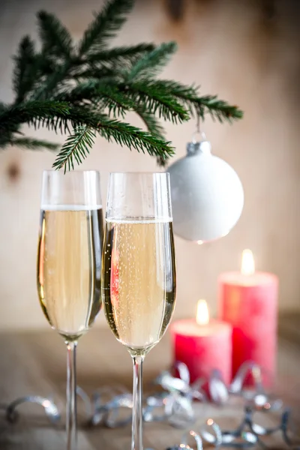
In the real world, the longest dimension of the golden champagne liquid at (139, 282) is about 9.6 cm.
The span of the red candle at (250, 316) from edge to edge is 5.8 cm.
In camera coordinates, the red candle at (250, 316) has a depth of 94.0 cm.
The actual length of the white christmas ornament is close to 8.4 cm.
